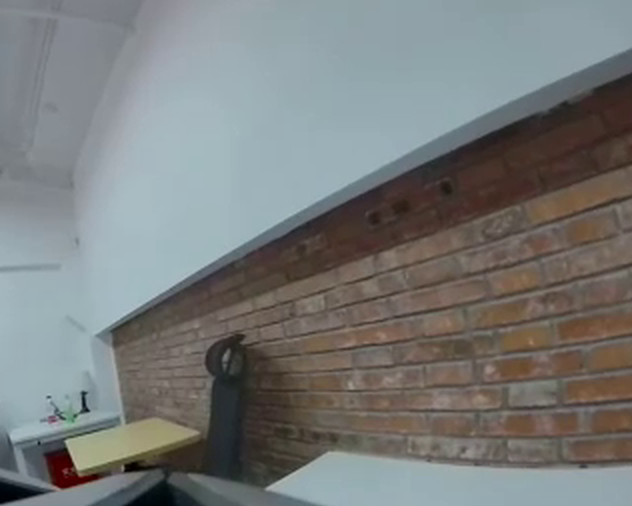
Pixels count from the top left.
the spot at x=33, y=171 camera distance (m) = 2.033
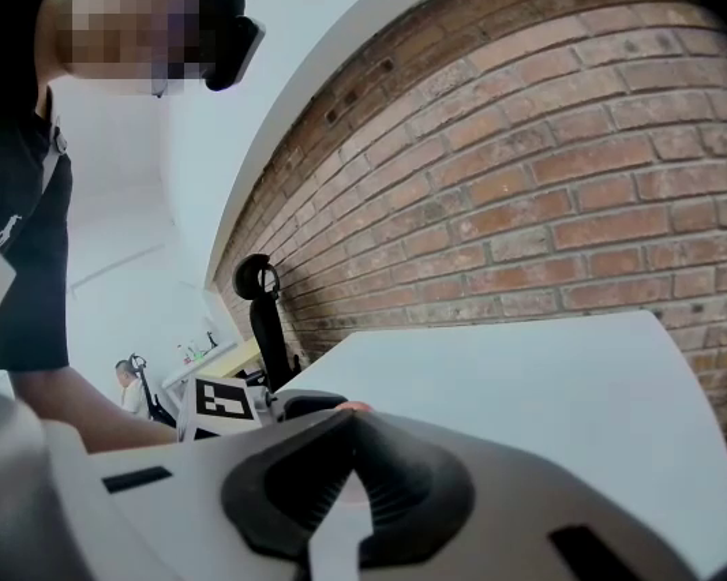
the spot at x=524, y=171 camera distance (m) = 0.279
